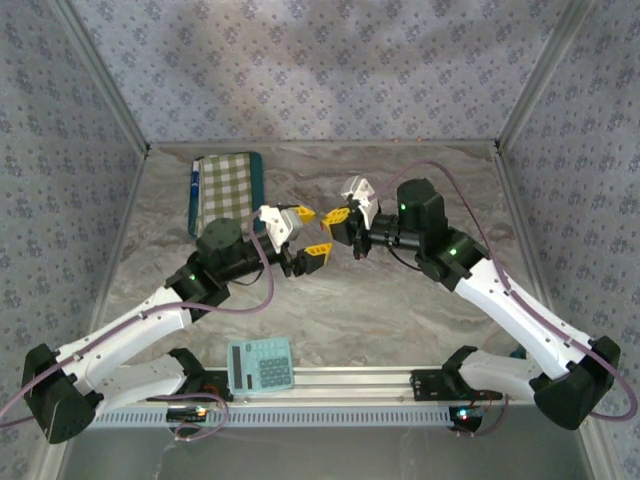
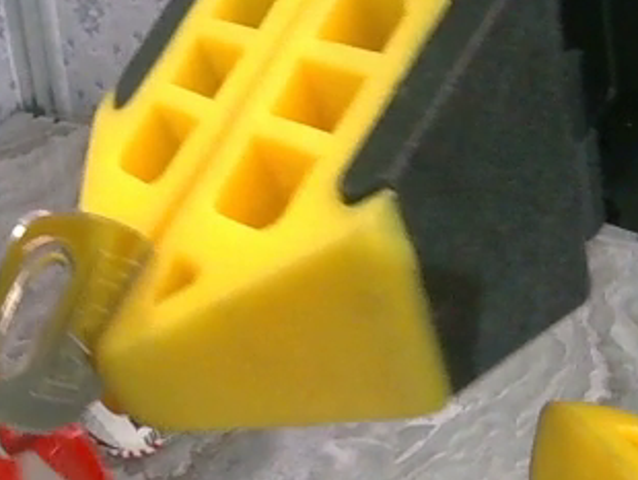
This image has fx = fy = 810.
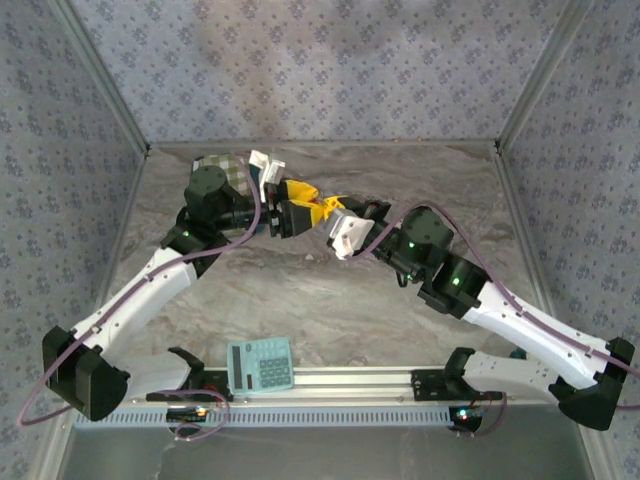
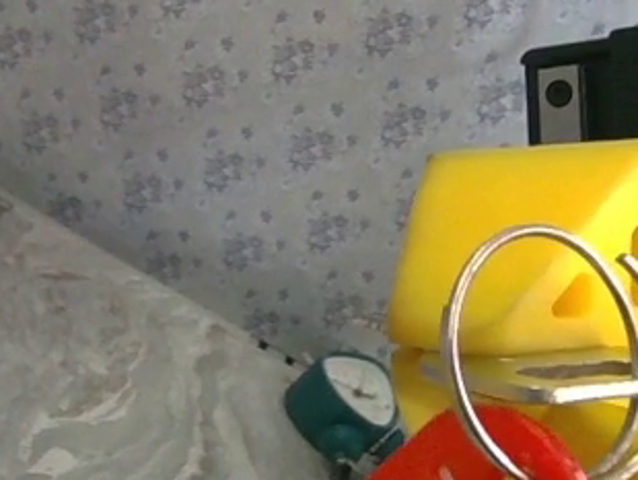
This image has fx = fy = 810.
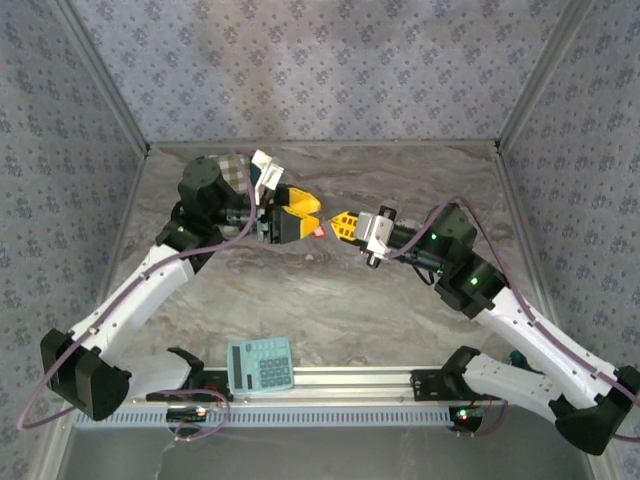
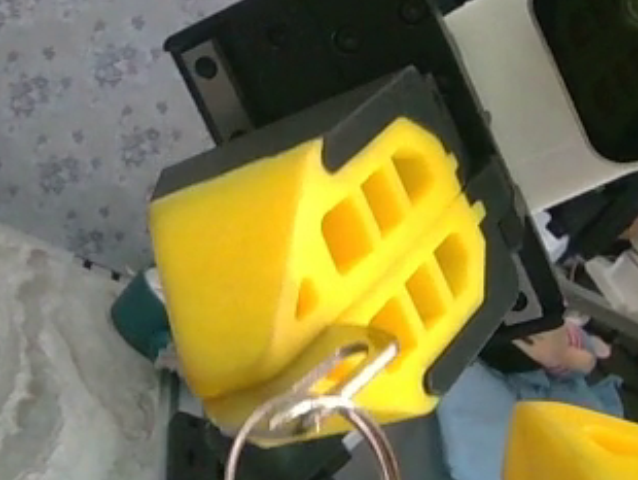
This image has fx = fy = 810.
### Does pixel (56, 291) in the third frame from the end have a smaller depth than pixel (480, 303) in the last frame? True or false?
false

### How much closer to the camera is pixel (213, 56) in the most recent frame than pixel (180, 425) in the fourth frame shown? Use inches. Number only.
17.2

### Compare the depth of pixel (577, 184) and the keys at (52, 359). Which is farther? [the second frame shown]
pixel (577, 184)

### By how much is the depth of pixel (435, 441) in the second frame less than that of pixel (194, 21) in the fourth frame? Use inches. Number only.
7.5

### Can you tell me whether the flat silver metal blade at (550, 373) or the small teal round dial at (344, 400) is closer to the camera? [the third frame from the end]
flat silver metal blade

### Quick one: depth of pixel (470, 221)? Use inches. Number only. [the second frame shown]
3.6

